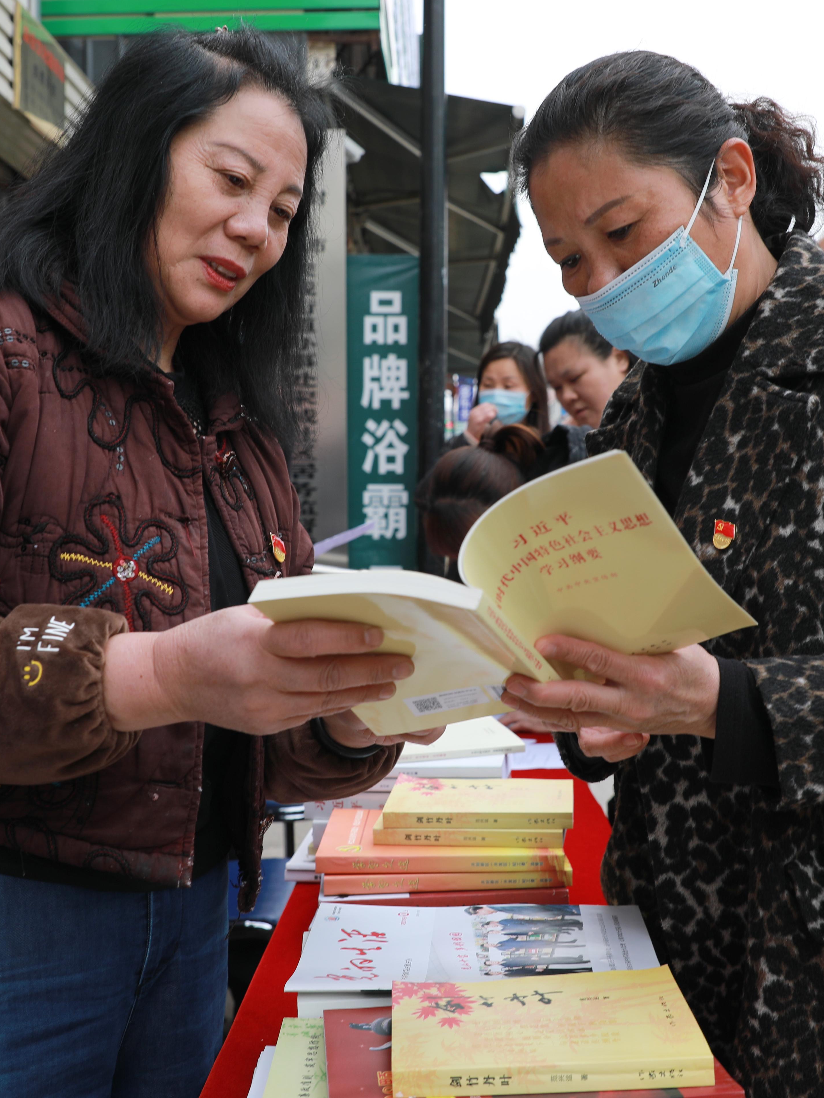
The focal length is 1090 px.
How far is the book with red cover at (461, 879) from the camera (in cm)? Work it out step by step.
Edge pixels: (320, 890), (572, 871)
Real size ≈ 35.8 cm
Apparent size = √((572 - 320)² + (890 - 871)²) = 253 px
Distance = focal length × real size / apparent size = 1090 × 35.8 / 253 = 154.2 cm
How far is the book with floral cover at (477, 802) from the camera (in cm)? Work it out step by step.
Edge pixels: (383, 805), (572, 805)
Real size ≈ 28.2 cm
Apparent size = 572 - 383 = 189 px
Distance = focal length × real size / apparent size = 1090 × 28.2 / 189 = 162.6 cm
